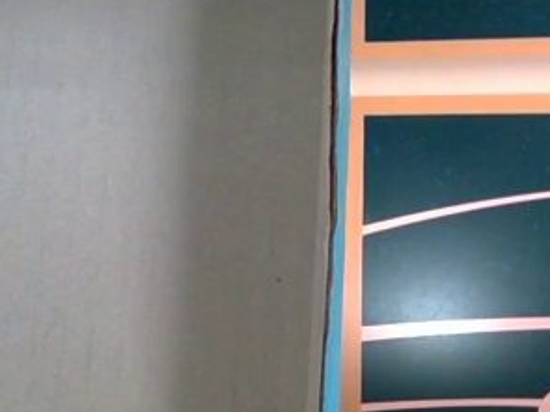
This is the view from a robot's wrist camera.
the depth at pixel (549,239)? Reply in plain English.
The camera's distance to pixel (549,239) comes out to 45.9 centimeters.
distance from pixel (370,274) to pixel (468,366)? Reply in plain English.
Between pixel (370,274) and pixel (468,366), the distance is 9.1 centimeters.
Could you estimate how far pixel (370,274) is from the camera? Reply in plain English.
The z-distance from the camera to pixel (370,274) is 48.2 centimeters.
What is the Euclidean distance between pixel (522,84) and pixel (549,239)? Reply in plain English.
distance from pixel (522,84) to pixel (549,239) is roughly 9.6 centimeters
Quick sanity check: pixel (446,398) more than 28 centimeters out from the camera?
Yes
